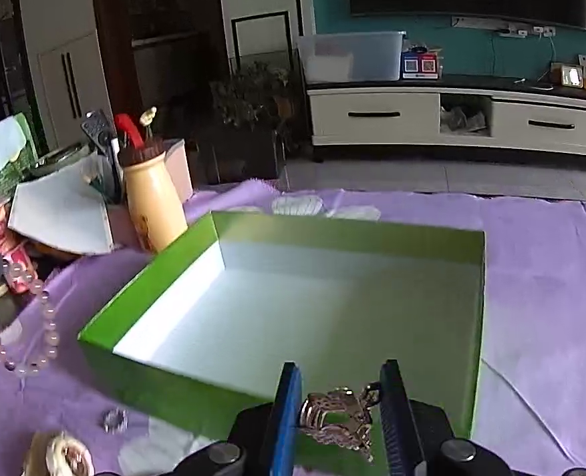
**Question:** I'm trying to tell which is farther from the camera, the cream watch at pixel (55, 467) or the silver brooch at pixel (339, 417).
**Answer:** the cream watch

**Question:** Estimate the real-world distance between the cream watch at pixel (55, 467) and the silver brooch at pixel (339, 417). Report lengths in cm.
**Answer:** 22.6 centimetres

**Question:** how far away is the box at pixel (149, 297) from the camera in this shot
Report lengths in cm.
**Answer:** 34.8 centimetres

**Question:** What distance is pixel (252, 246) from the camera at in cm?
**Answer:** 42.6 centimetres

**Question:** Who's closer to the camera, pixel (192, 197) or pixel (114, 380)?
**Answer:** pixel (114, 380)

